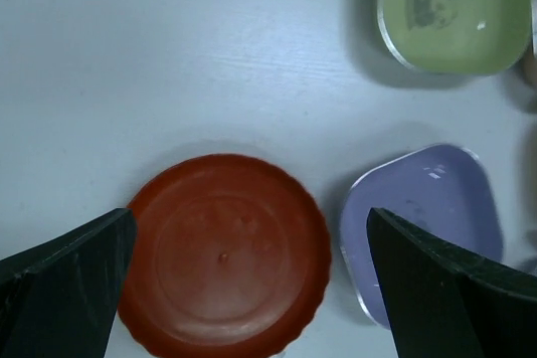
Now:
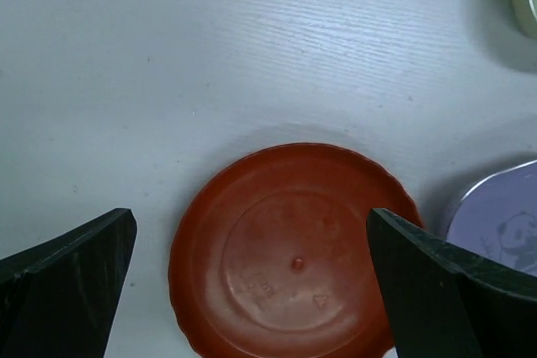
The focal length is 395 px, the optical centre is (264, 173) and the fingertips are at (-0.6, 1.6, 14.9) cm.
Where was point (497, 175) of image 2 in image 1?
[375, 169]
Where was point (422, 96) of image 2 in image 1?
[316, 110]
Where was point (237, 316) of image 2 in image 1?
[173, 309]
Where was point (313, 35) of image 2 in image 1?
[221, 66]
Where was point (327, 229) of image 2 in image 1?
[246, 227]
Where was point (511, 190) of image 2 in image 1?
[388, 181]
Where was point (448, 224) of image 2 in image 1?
[340, 213]
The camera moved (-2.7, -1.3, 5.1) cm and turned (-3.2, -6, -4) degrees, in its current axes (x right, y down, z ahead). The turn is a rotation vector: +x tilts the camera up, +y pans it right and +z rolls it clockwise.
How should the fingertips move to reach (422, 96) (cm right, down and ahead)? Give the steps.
In image 1: (316, 110)
Lens distortion: small
With the camera's turn undone = (316, 110) rotated by (3.2, 6, 4) degrees = (365, 91)
Parallax in x = 365 - 422 = -57 px
Pixels from centre = 365 - 264 = 101 px
Depth = (focal length × move right - pixels from centre × move ahead) / parallax = (395 × (-2.7) - 101 × 5.1) / (-57) = (-1066.5 - 515.1) / (-57) = -1581.6 / (-57) = 27.7 cm
Right of the camera ≈ 11.2 cm
Down from the camera ≈ -5.5 cm
From the fingertips = (right, down, depth) - fingertips = (11.2, -5.5, 27.7) - (-0.6, 1.6, 14.9) = (11.8, -7.1, 12.8) cm
Between the fingers? no
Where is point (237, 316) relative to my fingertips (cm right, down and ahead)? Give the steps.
In image 1: (173, 309)
Lens distortion: small
With the camera's turn undone = (173, 309) rotated by (3.2, 6, 4) degrees = (209, 277)
Parallax in y = 277 - 316 = -39 px
Pixels from centre = 277 - 173 = 104 px
Depth = (focal length × move down - pixels from centre × move ahead) / parallax = (395 × (-1.3) - 104 × 5.1) / (-39) = (-513.5 - 530.4) / (-39) = -1043.9 / (-39) = 26.8 cm
Right of the camera = (x - centre x) × depth / focal length = (237 - 264) × 26.8 / 395 = -1.8 cm
Down from the camera = (y - centre y) × depth / focal length = (316 - 173) × 26.8 / 395 = 9.7 cm
From the fingertips = (right, down, depth) - fingertips = (-1.8, 9.7, 26.8) - (-0.6, 1.6, 14.9) = (-1.2, 8.1, 11.9) cm
Between the fingers? no
